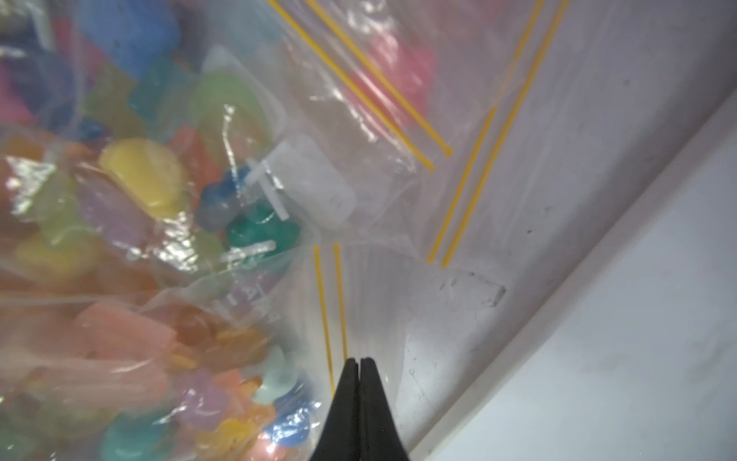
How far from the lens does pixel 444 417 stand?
0.115 m

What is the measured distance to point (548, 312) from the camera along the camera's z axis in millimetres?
95

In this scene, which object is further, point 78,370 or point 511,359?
point 511,359

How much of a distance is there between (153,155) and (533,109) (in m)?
0.101

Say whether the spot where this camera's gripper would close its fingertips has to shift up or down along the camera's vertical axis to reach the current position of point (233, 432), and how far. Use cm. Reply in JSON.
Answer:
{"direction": "down", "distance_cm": 1.8}

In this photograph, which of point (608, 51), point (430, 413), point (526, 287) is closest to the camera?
point (608, 51)

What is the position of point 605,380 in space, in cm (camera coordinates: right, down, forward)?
(9.6, 5.7, 10.3)

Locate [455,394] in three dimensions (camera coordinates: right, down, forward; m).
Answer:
(0.040, 0.068, 0.113)

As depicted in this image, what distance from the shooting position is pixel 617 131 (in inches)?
2.98

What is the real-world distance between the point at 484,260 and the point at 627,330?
60mm

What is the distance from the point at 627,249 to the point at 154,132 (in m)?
0.142

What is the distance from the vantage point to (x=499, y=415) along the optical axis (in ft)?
0.369

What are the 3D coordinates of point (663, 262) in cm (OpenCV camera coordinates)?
(10.0, 1.1, 8.6)

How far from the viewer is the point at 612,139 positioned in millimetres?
77

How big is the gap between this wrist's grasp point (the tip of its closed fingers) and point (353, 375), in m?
0.014

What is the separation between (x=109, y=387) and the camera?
7.4cm

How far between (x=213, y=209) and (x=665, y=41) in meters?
0.128

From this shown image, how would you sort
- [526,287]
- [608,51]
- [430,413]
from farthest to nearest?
[430,413]
[526,287]
[608,51]

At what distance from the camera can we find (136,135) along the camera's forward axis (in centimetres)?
6.2

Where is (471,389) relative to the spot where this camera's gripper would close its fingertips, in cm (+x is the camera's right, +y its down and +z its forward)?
(4.5, 1.3, 1.3)

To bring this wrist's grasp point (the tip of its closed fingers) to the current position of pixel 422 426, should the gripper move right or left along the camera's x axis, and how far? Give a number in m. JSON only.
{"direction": "right", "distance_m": 0.027}

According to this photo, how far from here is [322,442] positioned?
0.198ft

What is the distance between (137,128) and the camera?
0.203 ft

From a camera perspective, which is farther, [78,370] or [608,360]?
[608,360]

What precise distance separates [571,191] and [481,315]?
0.164ft

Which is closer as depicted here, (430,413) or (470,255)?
(470,255)
